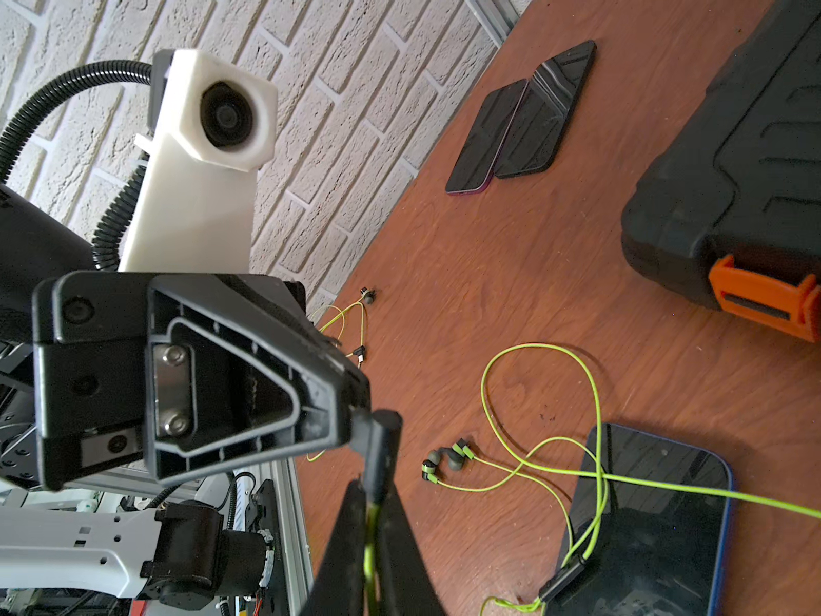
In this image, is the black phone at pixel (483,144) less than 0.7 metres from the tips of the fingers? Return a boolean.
True
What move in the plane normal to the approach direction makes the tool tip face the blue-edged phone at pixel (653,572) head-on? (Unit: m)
Right 0.141 metres, down 0.103 metres
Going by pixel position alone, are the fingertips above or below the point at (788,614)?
Above
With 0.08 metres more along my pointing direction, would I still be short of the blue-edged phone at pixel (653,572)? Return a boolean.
False
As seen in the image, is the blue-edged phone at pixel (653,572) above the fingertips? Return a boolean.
False
